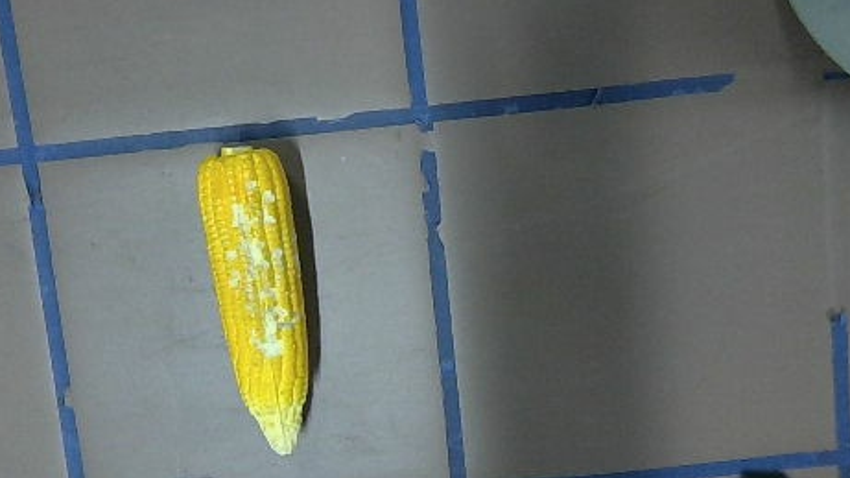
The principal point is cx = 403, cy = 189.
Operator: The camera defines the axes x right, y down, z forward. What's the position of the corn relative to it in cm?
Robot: [-8.7, 0.6, 46.7]
